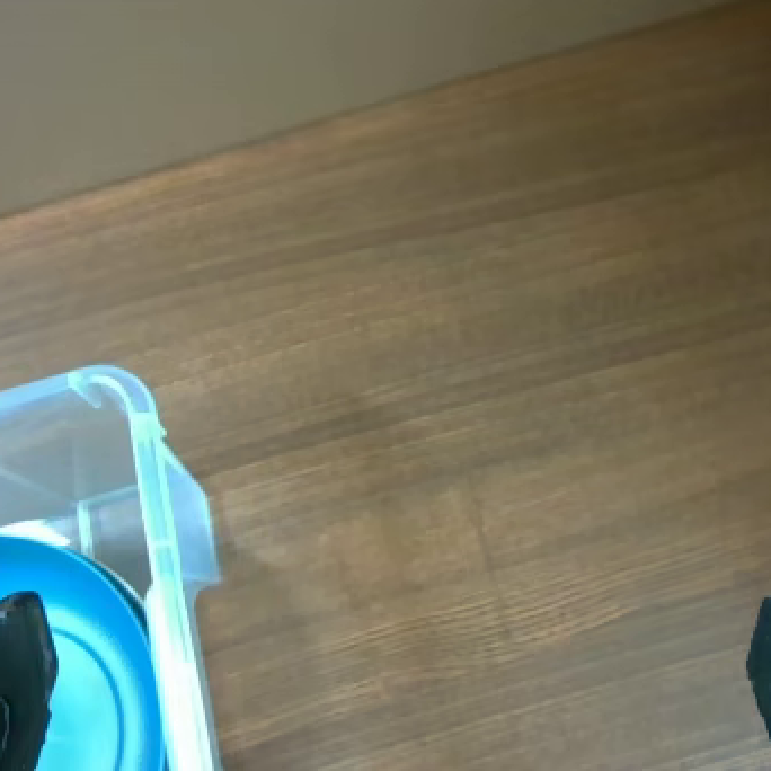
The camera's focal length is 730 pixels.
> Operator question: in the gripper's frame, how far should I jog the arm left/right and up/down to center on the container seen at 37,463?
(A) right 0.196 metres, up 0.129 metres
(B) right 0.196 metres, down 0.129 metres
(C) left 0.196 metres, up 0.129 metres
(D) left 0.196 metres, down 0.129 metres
D
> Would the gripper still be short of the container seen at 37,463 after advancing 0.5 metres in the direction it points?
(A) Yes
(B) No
B
